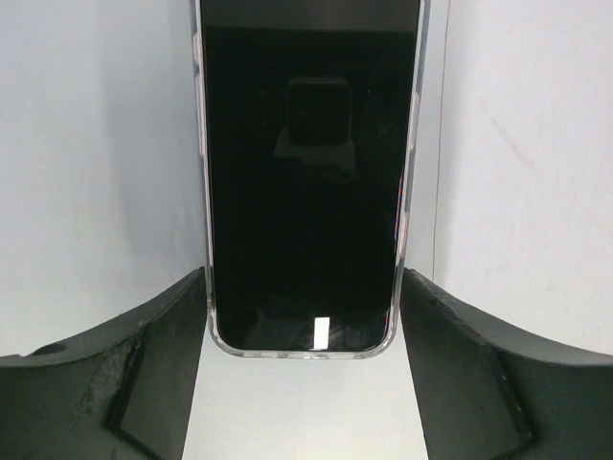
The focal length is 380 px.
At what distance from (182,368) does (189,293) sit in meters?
0.023

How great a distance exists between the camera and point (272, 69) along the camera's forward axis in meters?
0.121

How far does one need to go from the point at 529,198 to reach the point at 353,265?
0.073 metres

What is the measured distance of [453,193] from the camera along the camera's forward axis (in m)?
0.142

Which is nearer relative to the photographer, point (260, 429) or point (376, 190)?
point (376, 190)

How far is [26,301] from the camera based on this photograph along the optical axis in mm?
149

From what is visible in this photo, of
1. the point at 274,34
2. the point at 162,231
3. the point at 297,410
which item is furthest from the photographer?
the point at 297,410

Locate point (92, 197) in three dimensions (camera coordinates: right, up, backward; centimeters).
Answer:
(-8.1, 1.3, -13.8)

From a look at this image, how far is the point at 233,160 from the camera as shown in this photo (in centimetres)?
12.9

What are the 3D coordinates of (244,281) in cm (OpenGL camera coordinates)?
(-2.4, -1.8, -14.0)

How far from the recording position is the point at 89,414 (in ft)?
0.214

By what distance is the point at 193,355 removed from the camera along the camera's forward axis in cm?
12.3

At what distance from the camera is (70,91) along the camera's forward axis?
128 millimetres

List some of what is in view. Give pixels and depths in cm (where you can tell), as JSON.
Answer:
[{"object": "clear phone case", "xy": [302, 354]}, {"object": "black-screened phone", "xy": [302, 172], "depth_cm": 13.0}]

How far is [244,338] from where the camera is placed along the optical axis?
146 millimetres

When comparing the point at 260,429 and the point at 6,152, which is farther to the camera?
the point at 260,429

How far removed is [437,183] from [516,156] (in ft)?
0.102

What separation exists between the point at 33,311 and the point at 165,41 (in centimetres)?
11.9
